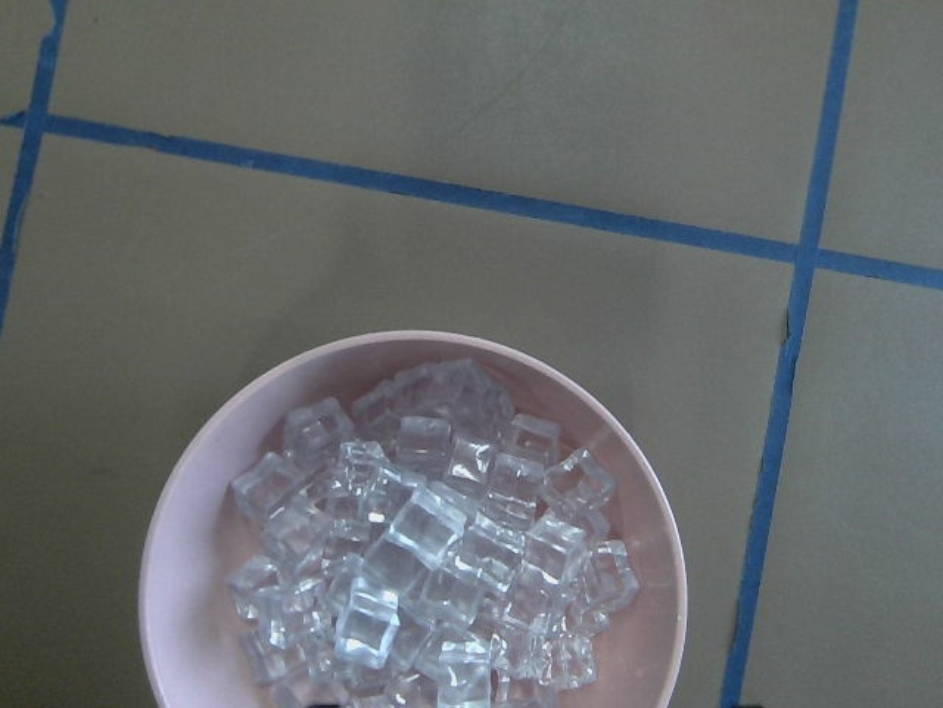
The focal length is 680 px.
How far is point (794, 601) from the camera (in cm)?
35.0
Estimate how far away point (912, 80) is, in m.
0.354
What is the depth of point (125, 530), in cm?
34.8
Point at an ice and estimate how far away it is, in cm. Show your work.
Pixel: (369, 623)
Edge pixels: (354, 661), (380, 587)
Span in the image = √((380 - 354)² + (661 - 587)²) = 78 px
Physical span ≈ 3.1 cm
Depth = focal length × physical span / span in the image = 680 × 3.1 / 78 = 27.0 cm
